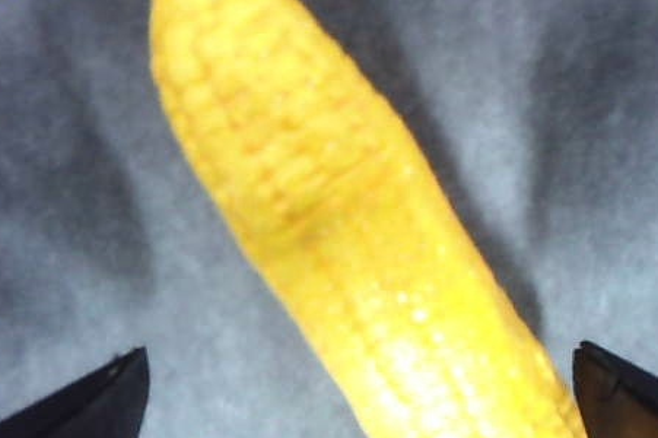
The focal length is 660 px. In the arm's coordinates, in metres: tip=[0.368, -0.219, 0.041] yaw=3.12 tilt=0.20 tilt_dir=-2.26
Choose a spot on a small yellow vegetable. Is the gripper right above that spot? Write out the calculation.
Small yellow vegetable: pixel (320, 181)
Spot straight below the gripper: (362, 366)
Error right in the image ≈ -0.009 m
Error up in the image ≈ 0.038 m
Image right, in the arm's axes = (cos(yaw), sin(yaw)) = (cos(3.12), sin(3.12)) = (-1.000, 0.022)
Image up, in the arm's axes = (-sin(yaw), cos(yaw)) = (-0.022, -1.000)
Move = error right × image right + error up × image up = -0.009 × (-1.000, 0.022) + 0.038 × (-0.022, -1.000) = (0.008, -0.038) m
New position = tip + move = (0.368, -0.219) + (0.008, -0.038) = (0.376, -0.257) m
Distance to move = √(0.008² + (-0.038)²) = 0.039 m
Lined up (within 0.02 m)? 0.039 ≥ 0.02, so no
